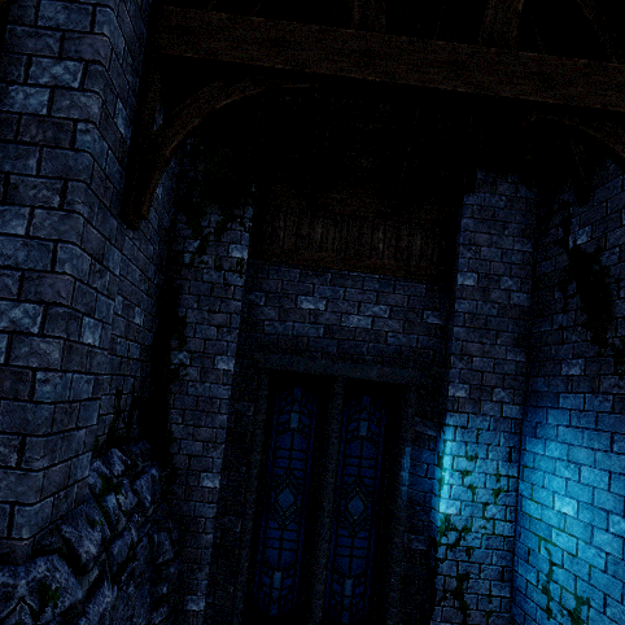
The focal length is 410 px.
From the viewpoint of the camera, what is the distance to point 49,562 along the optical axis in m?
2.12

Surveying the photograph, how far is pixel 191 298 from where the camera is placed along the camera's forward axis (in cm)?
533

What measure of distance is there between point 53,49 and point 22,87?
0.30 meters

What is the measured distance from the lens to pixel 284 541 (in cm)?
552

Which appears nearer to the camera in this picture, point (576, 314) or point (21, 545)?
point (21, 545)

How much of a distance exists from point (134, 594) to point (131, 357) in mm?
2364

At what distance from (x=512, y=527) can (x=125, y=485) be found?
476 centimetres

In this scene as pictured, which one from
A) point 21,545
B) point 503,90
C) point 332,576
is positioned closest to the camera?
point 21,545

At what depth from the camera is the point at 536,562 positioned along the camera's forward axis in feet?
16.5

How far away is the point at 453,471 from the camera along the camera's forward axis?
211 inches

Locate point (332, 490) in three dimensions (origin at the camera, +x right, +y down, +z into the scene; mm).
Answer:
(247, 2369, 5309)

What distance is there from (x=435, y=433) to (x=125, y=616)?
13.8 feet

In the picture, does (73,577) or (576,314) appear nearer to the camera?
(73,577)

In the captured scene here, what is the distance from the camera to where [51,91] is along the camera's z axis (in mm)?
2467

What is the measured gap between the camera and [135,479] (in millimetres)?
4092

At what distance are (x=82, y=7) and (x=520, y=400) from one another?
5.94 metres

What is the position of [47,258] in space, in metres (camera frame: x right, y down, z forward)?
(-1.54, -0.30, 2.29)

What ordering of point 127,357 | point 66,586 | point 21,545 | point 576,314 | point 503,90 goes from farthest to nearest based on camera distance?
1. point 576,314
2. point 127,357
3. point 503,90
4. point 66,586
5. point 21,545

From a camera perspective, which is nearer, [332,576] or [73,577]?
[73,577]

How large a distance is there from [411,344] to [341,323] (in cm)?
101

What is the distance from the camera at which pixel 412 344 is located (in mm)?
5889

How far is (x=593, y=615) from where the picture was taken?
416cm

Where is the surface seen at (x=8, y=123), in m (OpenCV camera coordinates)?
(-1.81, -1.11, 2.40)
